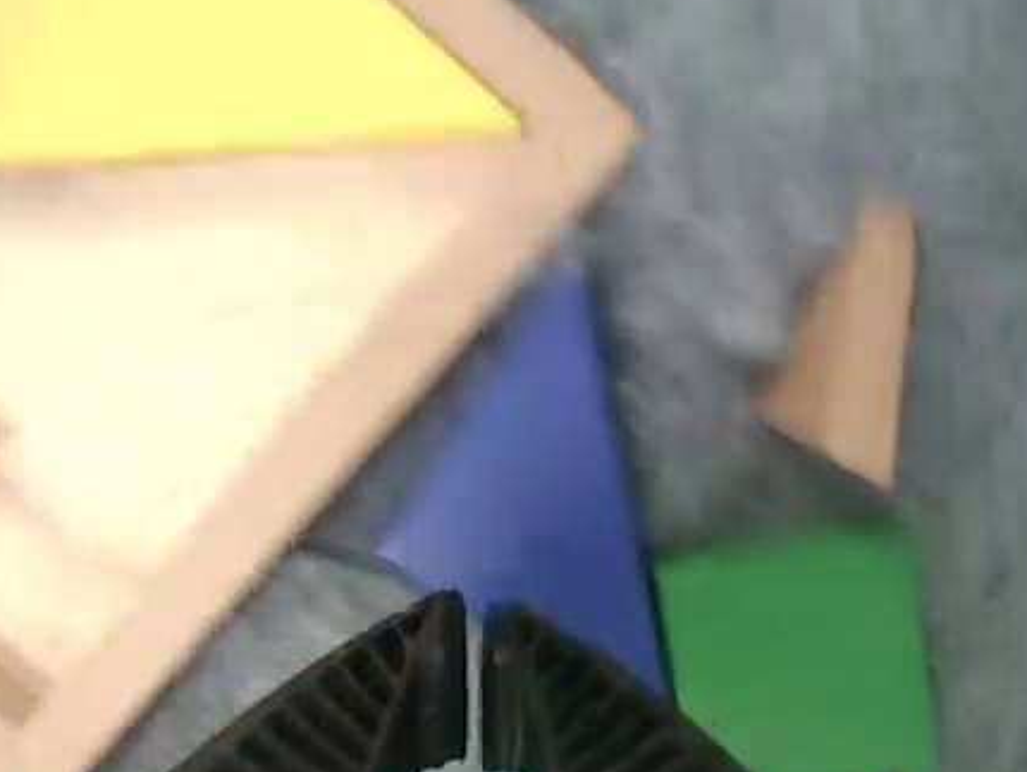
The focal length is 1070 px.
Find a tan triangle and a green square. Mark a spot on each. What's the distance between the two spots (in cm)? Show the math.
Tan triangle: at (853, 354), depth ≈ 14.2 cm
Green square: at (796, 656), depth ≈ 15.0 cm
Gap in the image plane ≈ 4.2 cm
Depth gap = 15.0 - 14.2 = 0.8 cm
Straight-line distance = √(gap in the image plane² + depth gap²) = √(4.2² + 0.8²) = 4.3 cm
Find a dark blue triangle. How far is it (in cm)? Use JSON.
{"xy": [536, 481], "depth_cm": 14.5}
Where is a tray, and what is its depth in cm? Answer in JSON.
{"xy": [545, 139], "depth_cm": 14.2}
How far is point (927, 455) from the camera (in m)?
0.156
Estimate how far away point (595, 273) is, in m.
0.149
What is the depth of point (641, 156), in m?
0.148
